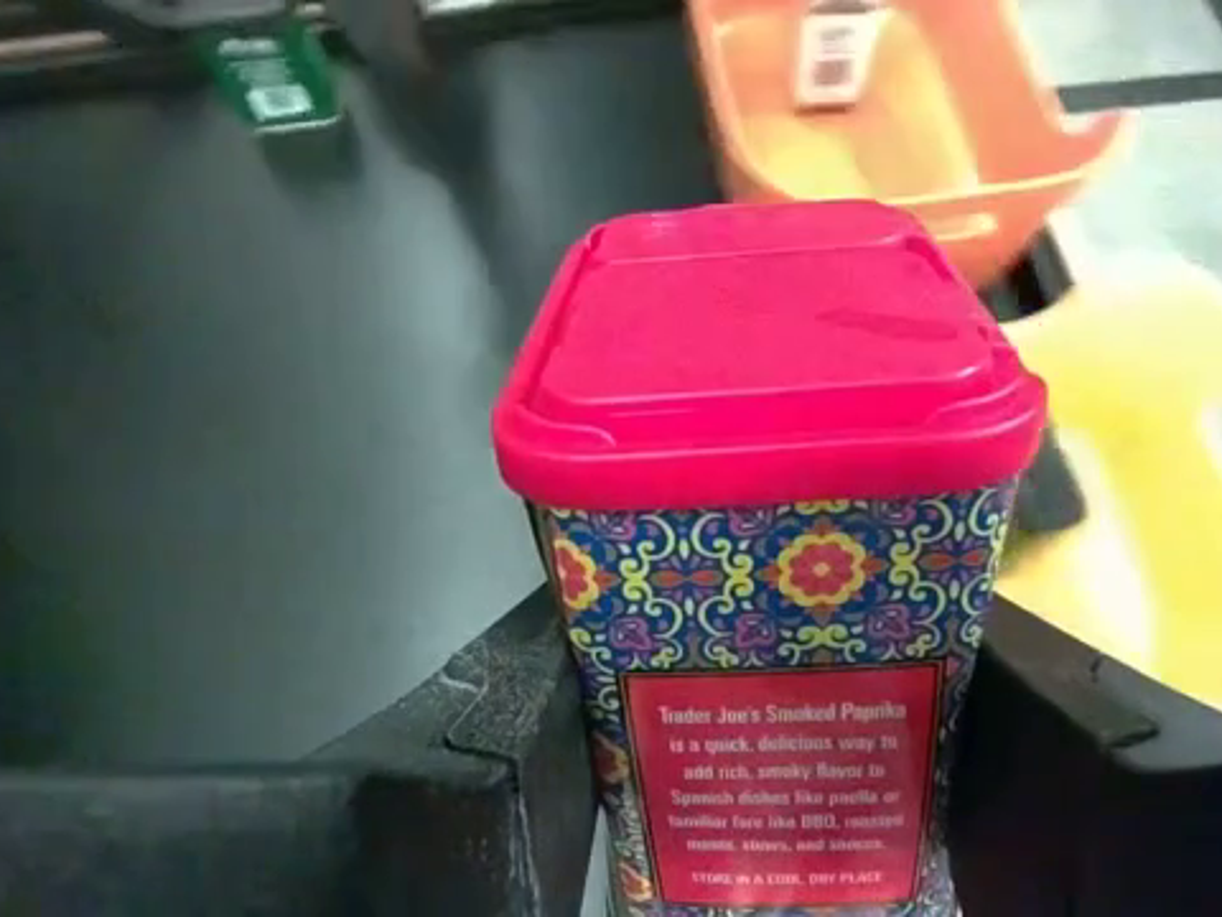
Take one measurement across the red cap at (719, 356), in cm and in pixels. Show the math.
Actual size: about 4.2 cm
Edge pixels: (511, 367), (1007, 342)
Size in the image = sqrt((1007 - 511)^2 + (367 - 342)^2) = 497 px
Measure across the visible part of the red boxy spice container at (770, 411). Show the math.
Actual size: about 3.8 cm
Edge pixels: (546, 559), (996, 559)
Size in the image = 996 - 546 = 450 px
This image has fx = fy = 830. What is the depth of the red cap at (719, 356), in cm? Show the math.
Depth = focal length * actual size / size in the image = 830 * 4.2 / 497 = 7.0 cm
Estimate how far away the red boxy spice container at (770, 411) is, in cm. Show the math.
Depth = focal length * actual size / size in the image = 830 * 3.8 / 450 = 7.0 cm
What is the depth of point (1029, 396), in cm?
6.4
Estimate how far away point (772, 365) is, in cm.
6.7
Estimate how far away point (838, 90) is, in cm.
51.1
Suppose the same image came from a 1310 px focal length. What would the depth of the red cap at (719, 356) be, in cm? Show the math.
Depth = focal length * actual size / size in the image = 1310 * 4.2 / 497 = 11.1 cm
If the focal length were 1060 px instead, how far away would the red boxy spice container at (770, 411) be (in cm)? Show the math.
Depth = focal length * actual size / size in the image = 1060 * 3.8 / 450 = 9.0 cm
